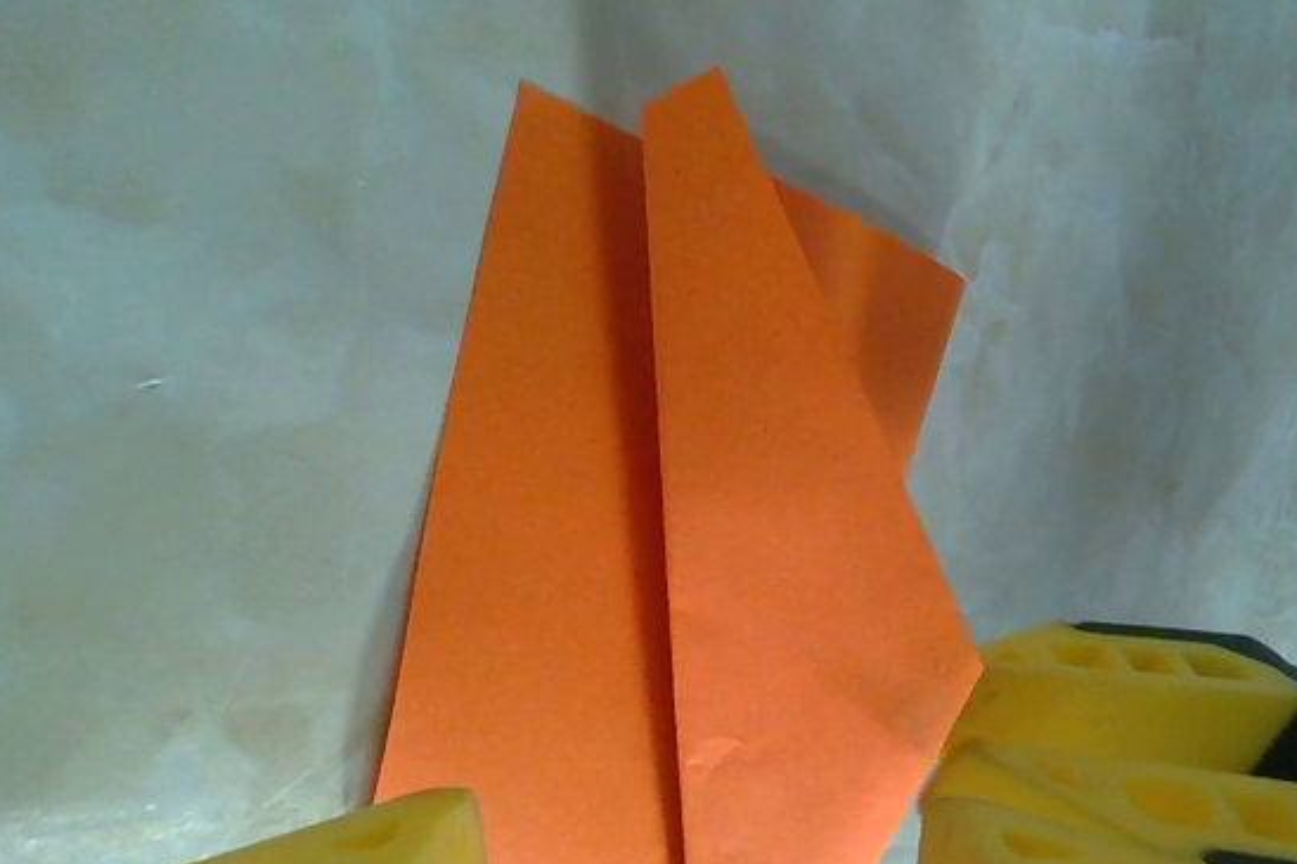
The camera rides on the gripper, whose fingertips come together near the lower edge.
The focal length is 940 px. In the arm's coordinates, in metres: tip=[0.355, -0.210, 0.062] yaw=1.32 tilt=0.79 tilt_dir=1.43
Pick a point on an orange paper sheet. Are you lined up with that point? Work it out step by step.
Orange paper sheet: at (822, 647)
Where the gripper would land, going straight down: (459, 666)
Offset right in the picture ≈ 0.052 m
Offset up in the picture ≈ -0.009 m, after correcting for the viewing angle (in raw pixels, the point is above the landing spot)
Picture right, in the arm's axes = (cos(yaw), sin(yaw)) = (cos(1.32), sin(1.32)) = (0.248, 0.969)
Picture up, in the arm's axes = (-sin(yaw), cos(yaw)) = (-0.969, 0.248)
Move = offset right × picture right + offset up × picture up = 0.052 × (0.248, 0.969) + (-0.009) × (-0.969, 0.248) = (0.022, 0.048) m
Goal = tip + move = (0.355, -0.210) + (0.022, 0.048) = (0.377, -0.162) m
Length of the move = √(0.022² + 0.048²) = 0.053 m
Lined up (within 0.02 m)? 0.053 ≥ 0.02, so no
